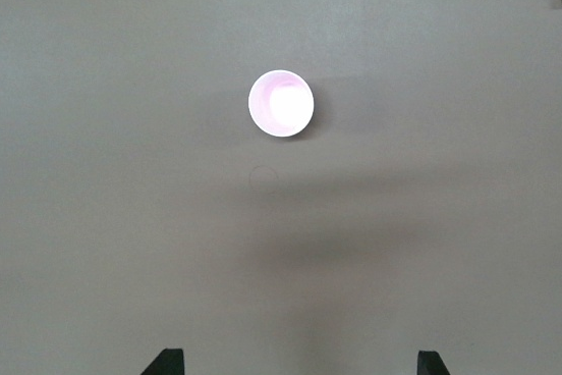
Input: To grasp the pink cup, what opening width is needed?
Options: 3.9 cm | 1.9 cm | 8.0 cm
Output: 8.0 cm
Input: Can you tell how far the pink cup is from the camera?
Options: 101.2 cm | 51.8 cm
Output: 51.8 cm
